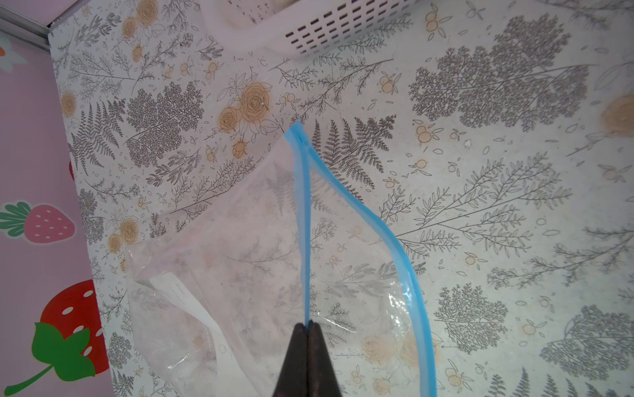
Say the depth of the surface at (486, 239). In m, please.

approx. 0.206 m

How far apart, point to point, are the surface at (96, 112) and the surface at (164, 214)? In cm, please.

approx. 20.6 cm

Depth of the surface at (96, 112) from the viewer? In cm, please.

approx. 36.1 cm

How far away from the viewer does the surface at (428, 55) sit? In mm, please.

approx. 212 mm

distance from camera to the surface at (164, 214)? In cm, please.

approx. 32.8 cm

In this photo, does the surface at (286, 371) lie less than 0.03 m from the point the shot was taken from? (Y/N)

N

